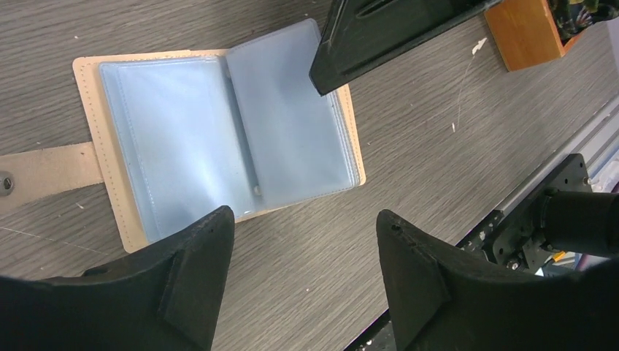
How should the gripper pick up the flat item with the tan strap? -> Gently, by an edge or its strap
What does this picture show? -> An open, wallet-like holder with pale blue pockets and a tan strap lies on a grey wood-grain surface, with black gripper parts in view.
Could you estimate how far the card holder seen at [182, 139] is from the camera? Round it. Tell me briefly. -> 18 centimeters.
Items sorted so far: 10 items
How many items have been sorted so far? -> 10 items
